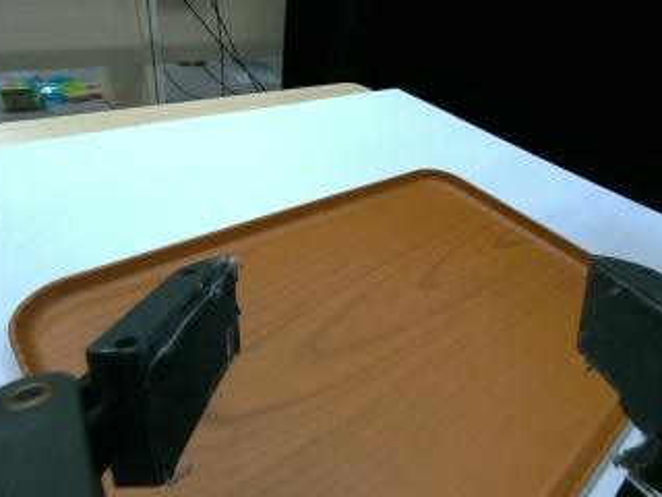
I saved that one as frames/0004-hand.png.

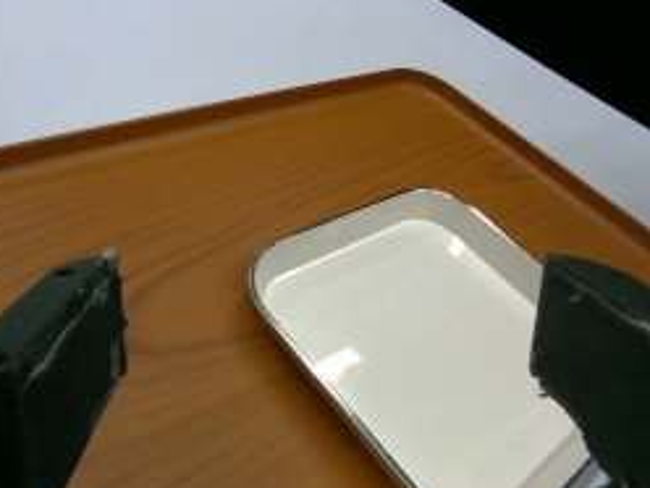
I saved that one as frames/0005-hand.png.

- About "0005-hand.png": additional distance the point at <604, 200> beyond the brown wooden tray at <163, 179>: 93 mm.
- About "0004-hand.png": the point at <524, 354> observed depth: 283 mm.
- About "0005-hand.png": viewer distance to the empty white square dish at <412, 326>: 278 mm.
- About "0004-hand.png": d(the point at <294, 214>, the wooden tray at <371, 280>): 91 mm.
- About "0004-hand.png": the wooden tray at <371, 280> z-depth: 325 mm.
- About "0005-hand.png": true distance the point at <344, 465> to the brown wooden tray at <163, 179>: 171 mm.
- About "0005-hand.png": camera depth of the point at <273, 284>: 269 mm.
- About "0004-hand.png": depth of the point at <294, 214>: 372 mm.
